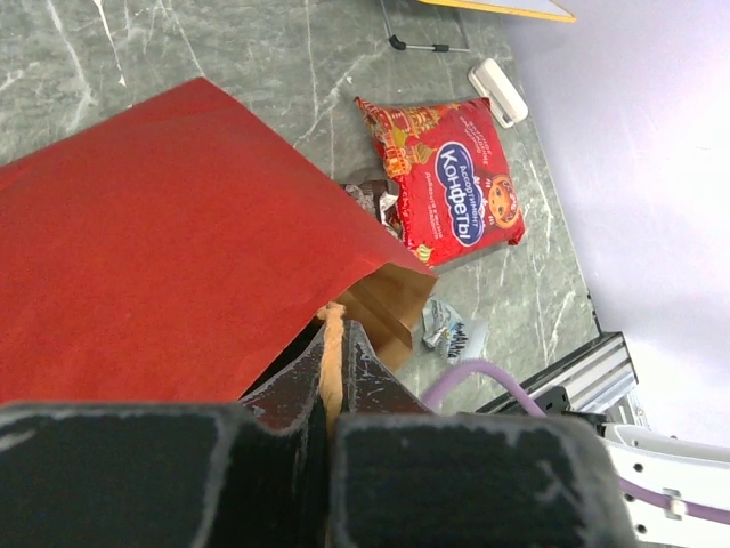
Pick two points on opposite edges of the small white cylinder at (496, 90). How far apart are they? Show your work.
Actual size ≈ 10.3 cm
Edge pixels: (478, 65), (518, 122)
Apparent size = √((518 - 478)² + (122 - 65)²) = 70 px
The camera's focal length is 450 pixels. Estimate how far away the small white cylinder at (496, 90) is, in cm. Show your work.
Depth = focal length × actual size / apparent size = 450 × 10.3 / 70 = 66.2 cm
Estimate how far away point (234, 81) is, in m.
0.478
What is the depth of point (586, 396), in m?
0.692
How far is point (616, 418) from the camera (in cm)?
72.3
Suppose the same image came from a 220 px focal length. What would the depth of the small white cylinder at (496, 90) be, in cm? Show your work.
Depth = focal length × actual size / apparent size = 220 × 10.3 / 70 = 32.4 cm
